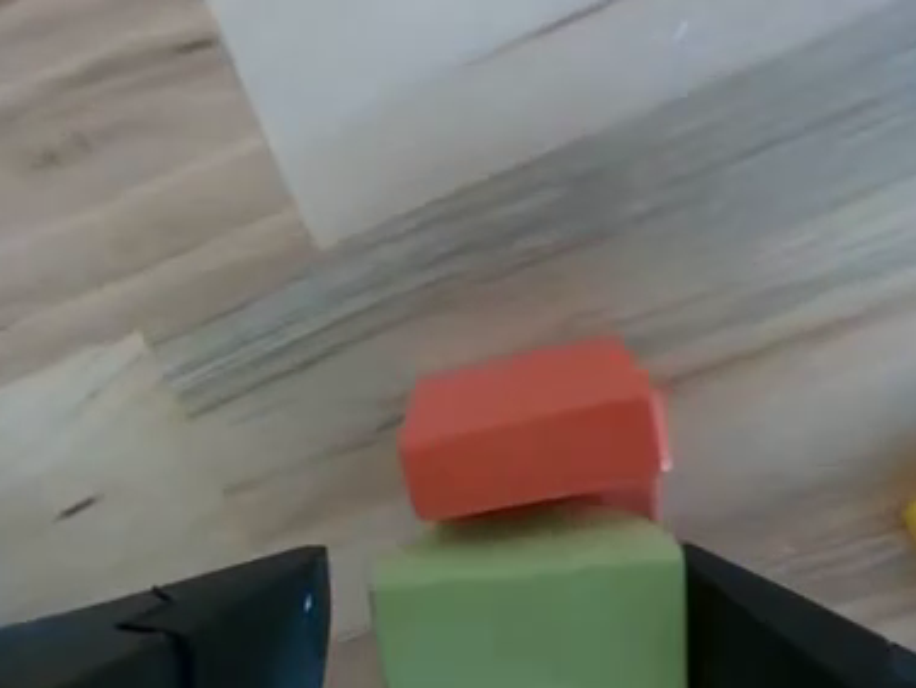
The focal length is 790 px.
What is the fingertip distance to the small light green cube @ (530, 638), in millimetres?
about 19 millimetres

